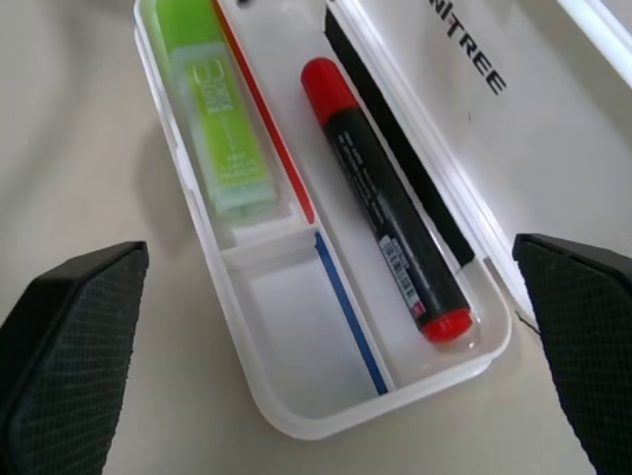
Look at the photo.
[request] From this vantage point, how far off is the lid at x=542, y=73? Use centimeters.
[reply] 14 centimeters
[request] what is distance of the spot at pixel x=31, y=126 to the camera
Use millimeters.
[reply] 219 millimeters
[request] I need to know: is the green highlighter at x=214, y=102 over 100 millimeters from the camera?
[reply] Yes
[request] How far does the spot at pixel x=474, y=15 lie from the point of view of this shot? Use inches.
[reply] 6 inches
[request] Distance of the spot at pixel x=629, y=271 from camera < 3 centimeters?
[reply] No
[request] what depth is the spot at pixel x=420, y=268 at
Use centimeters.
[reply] 19 centimeters
